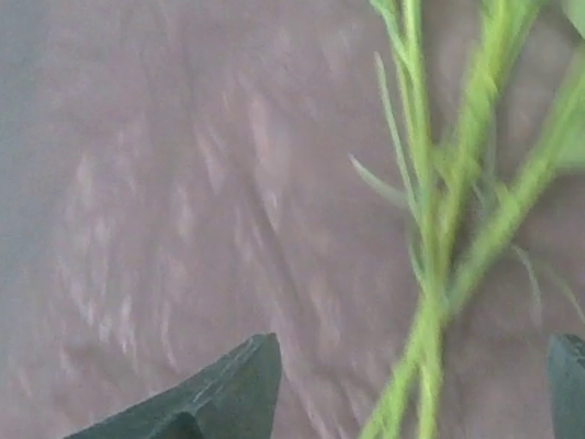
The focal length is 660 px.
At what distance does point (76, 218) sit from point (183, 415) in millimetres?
231

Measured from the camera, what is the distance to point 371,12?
243 mm

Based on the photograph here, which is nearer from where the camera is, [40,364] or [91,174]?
[91,174]

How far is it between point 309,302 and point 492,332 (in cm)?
7.5

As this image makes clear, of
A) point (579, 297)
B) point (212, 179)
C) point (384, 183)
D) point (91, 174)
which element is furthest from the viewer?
point (91, 174)

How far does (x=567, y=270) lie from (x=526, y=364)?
0.039 meters

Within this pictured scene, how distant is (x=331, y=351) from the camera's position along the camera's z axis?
26.4cm

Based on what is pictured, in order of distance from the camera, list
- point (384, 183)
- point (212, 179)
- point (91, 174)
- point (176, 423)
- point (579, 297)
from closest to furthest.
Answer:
point (176, 423) < point (579, 297) < point (384, 183) < point (212, 179) < point (91, 174)

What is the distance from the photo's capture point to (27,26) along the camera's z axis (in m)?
0.315

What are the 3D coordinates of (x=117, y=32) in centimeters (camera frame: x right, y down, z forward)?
(-7.0, -7.6, 29.4)

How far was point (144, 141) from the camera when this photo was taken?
293 millimetres

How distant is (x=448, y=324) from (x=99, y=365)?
0.550 feet

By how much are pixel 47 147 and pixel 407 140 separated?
0.543 ft

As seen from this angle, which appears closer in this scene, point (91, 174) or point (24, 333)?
point (91, 174)

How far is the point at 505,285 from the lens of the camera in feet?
0.755

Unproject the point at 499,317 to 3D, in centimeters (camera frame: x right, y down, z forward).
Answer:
(7.7, 3.6, 23.2)

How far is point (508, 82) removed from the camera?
22.0cm

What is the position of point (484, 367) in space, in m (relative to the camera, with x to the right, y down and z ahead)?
(0.072, 0.056, 0.236)

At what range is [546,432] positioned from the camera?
0.228m

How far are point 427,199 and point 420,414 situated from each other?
8.5 centimetres

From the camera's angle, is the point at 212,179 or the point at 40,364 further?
the point at 40,364

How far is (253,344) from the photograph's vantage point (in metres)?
0.138

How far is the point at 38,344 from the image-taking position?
0.334 m
